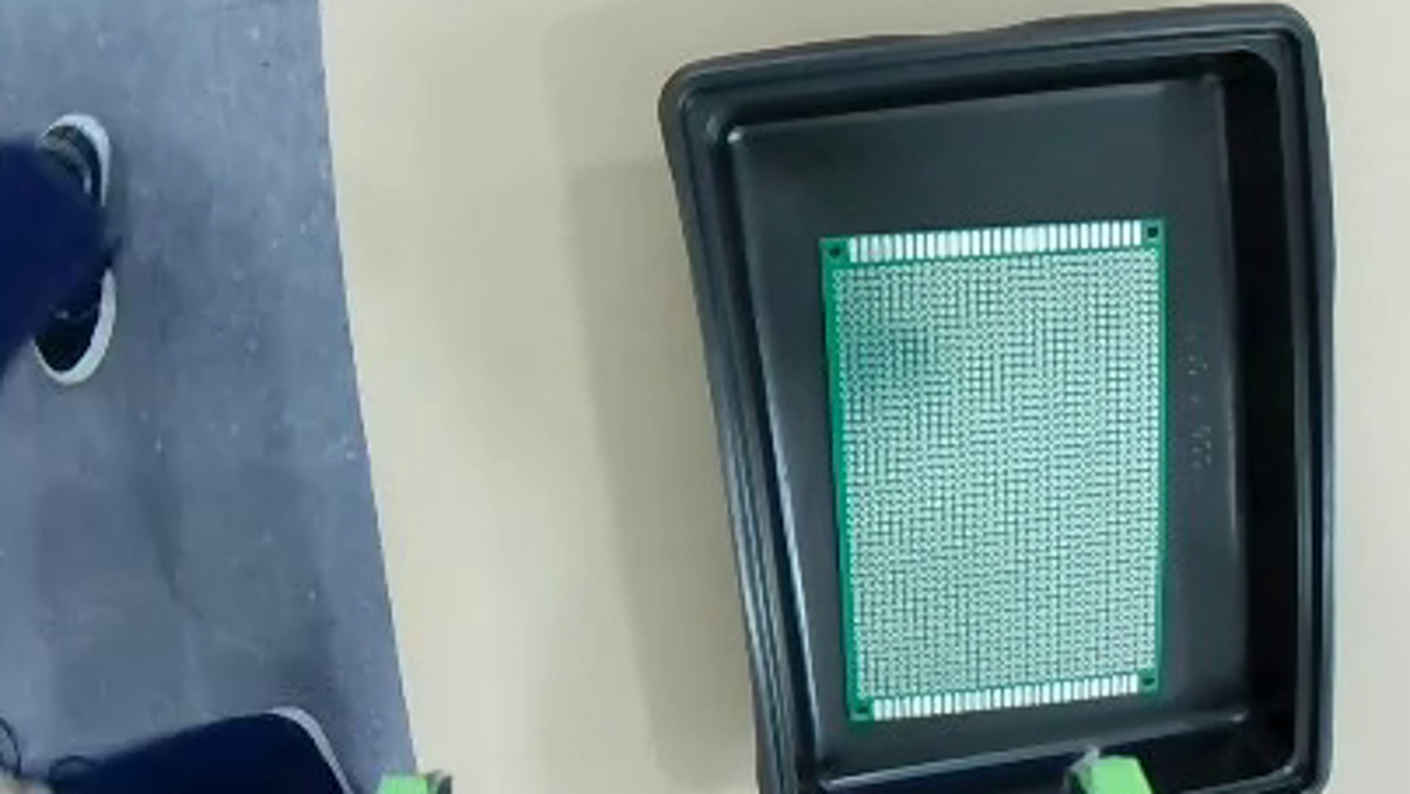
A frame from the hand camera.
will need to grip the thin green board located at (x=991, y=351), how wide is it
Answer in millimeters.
Around 78mm, I'd say.
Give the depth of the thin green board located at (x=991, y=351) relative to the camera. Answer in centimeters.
It's roughly 28.4cm from the lens.
